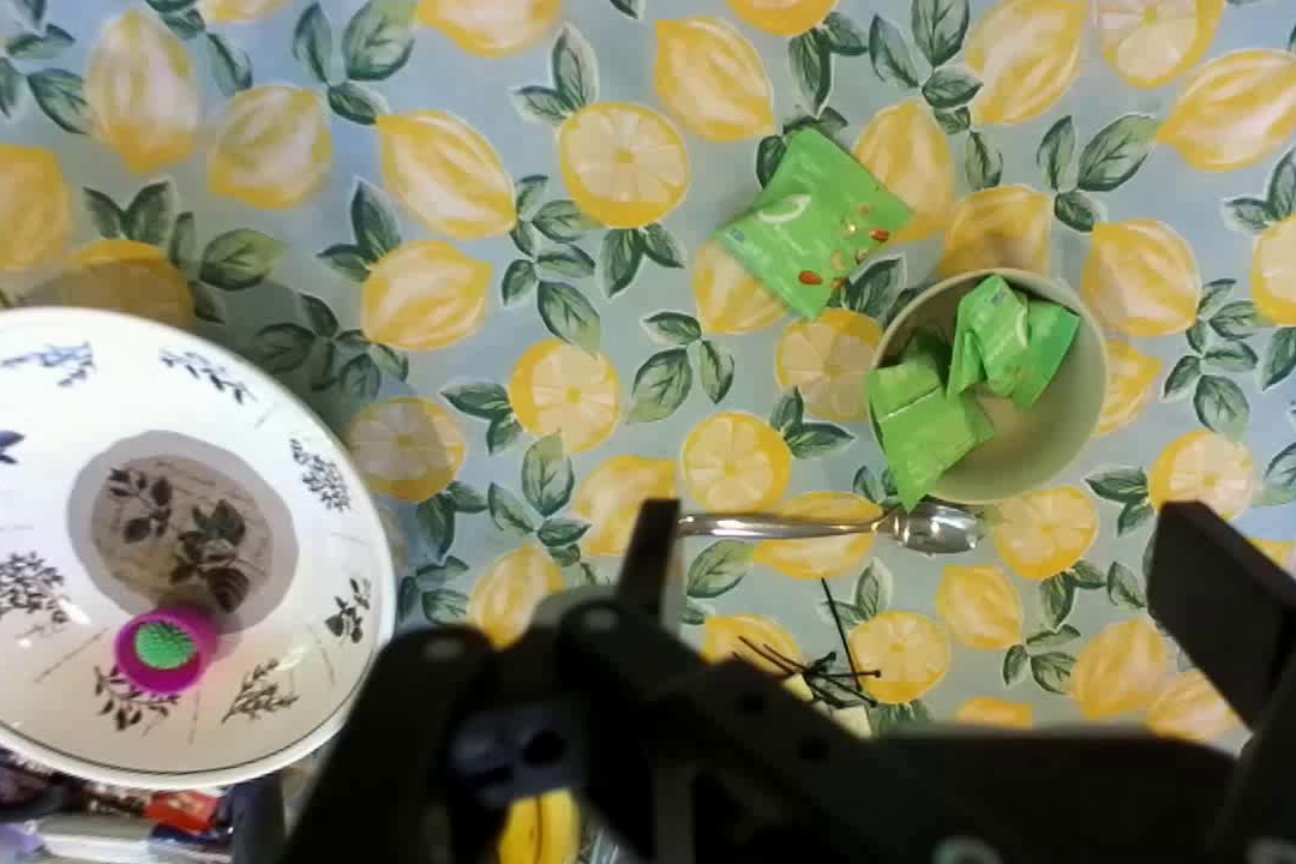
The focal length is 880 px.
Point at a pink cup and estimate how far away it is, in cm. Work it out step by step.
Location: (132, 660)
Edges: (137, 617), (199, 679)
Span in the image = sqrt((199 - 137)**2 + (679 - 617)**2) = 88 px
Real span ~ 5.8 cm
Distance = focal length * real span / span in the image = 880 * 5.8 / 88 = 58.0 cm
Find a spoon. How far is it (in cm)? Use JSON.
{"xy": [845, 527], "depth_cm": 61.2}
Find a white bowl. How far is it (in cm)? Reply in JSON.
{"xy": [1075, 430], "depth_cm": 54.1}
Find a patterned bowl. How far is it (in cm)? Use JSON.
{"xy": [319, 564], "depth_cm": 61.0}
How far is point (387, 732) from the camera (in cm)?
9.4
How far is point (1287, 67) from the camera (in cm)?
52.5
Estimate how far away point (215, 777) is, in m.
0.591
